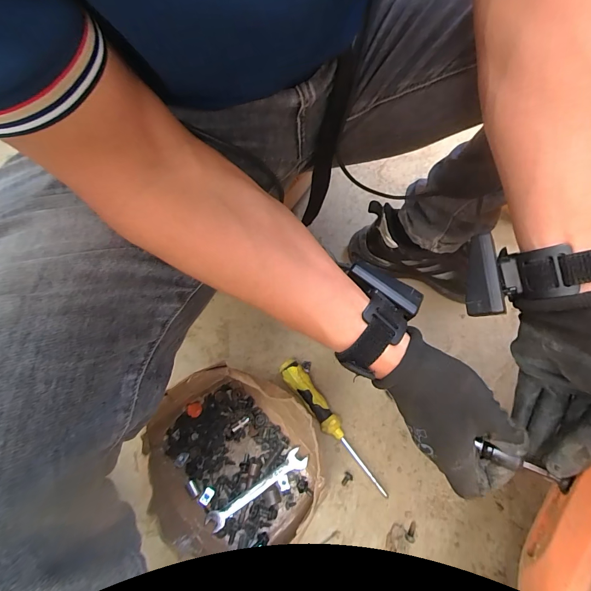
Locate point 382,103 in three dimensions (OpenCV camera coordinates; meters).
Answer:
(0.083, -0.182, 0.313)

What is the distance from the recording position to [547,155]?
209 mm

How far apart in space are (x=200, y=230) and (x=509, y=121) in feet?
0.70

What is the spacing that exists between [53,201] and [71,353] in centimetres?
10.9

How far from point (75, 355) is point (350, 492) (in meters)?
0.36

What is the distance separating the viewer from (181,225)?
0.21 meters

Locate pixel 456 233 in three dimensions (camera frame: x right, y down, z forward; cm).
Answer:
(20.6, -7.9, 42.3)

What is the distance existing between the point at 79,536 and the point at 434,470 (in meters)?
0.40

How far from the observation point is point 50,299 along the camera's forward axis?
7.48 inches

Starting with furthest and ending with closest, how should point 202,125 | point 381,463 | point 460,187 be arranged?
point 381,463 > point 460,187 > point 202,125

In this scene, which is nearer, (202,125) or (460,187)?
(202,125)

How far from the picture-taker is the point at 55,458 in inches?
6.99

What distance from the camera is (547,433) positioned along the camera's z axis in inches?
10.89

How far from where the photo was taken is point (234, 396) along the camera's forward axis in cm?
45.9

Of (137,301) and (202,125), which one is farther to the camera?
(202,125)

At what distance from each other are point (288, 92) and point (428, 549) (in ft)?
1.65

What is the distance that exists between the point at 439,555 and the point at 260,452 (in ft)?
0.79

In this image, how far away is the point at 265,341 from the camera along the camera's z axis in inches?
19.90

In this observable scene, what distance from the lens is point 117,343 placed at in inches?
8.30

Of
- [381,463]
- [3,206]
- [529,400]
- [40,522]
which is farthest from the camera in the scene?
[381,463]

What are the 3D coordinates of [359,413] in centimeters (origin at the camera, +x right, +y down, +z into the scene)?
(8.9, 16.3, 46.0)

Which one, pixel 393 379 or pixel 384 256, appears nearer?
pixel 393 379

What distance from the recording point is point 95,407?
0.656 ft
